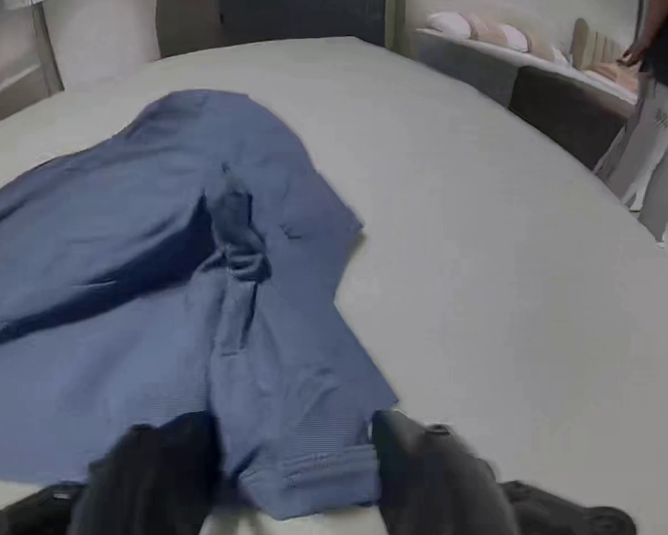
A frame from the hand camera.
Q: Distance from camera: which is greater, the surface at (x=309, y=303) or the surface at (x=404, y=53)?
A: surface at (x=404, y=53)
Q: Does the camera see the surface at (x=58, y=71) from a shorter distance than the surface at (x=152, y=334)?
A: No.
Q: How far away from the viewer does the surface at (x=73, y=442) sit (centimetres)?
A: 9.5
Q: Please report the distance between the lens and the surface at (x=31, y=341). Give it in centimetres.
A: 12.7
